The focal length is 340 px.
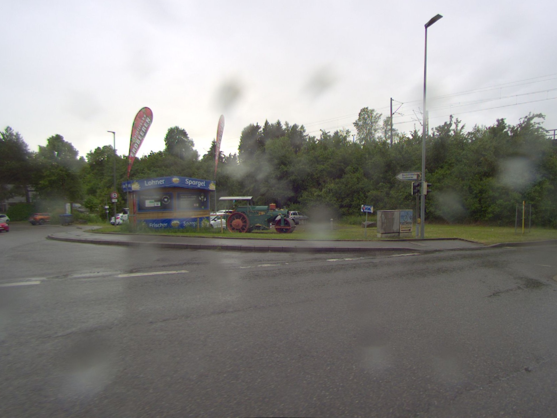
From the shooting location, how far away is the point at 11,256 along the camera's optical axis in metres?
9.59

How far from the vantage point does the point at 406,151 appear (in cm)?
3646

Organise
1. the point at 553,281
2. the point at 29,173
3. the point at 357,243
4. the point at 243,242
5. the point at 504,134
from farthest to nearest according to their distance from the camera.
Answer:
the point at 29,173
the point at 504,134
the point at 357,243
the point at 243,242
the point at 553,281

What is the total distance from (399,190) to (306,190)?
12.5 meters

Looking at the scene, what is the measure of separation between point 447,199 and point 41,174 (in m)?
59.0

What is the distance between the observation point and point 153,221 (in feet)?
59.9

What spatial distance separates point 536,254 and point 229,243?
9.06 m

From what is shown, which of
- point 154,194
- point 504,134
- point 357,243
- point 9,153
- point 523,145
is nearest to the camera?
point 357,243

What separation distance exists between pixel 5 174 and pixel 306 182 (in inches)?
1912

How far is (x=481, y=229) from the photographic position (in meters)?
23.5

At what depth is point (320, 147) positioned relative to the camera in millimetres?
49761

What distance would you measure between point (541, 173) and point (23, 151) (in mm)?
71551

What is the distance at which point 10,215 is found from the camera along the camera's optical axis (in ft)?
177

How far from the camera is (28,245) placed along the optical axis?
40.5ft

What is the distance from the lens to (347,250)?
1277 centimetres

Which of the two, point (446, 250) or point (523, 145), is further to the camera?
point (523, 145)

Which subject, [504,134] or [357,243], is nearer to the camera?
[357,243]

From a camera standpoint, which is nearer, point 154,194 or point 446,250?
point 446,250

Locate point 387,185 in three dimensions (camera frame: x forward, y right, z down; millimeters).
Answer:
(37061, 11886, -2408)

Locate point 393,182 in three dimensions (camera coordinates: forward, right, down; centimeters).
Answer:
(3594, 1206, -268)

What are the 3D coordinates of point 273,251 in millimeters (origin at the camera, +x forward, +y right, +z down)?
(12201, -190, 1445)

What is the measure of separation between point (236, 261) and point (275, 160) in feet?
117

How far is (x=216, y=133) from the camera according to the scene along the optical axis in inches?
763
